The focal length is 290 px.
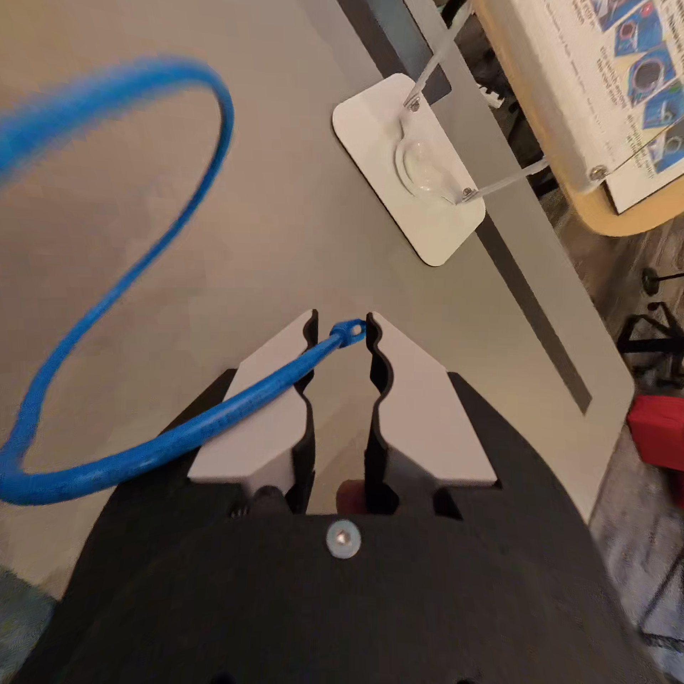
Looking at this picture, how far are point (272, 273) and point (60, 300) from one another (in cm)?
16.2

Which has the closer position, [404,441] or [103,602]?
[103,602]

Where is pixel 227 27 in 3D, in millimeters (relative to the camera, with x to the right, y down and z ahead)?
(-114, -314, 287)

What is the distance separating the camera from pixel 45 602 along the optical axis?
0.670 ft

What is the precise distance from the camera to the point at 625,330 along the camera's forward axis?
210.0 centimetres

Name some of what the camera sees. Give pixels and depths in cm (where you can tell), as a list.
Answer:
- cord (166, 240)
- printed sheet (592, 92): 22.0 cm

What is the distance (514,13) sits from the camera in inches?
7.91

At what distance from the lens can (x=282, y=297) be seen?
29.0 cm

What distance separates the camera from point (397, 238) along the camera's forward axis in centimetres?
36.1

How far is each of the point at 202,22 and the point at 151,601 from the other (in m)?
0.430

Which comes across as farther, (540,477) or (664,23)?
(664,23)

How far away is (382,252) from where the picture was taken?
1.147ft

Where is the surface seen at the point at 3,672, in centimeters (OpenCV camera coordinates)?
(-27.0, 26.3, 22.9)

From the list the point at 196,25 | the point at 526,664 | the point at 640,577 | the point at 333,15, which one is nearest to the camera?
the point at 526,664

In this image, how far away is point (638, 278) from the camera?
2.316 meters

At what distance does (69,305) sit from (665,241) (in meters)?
4.078

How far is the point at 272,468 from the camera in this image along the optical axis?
0.066 metres

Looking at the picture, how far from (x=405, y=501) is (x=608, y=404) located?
0.720m
